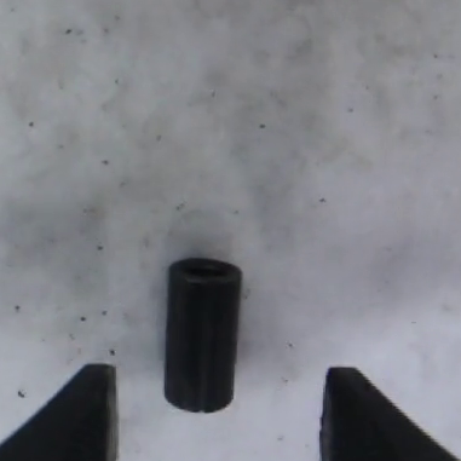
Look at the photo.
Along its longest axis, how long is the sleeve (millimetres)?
Roughly 38 mm

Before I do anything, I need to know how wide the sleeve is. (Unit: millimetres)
Roughly 18 mm

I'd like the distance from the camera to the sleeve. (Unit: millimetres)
Roughly 142 mm

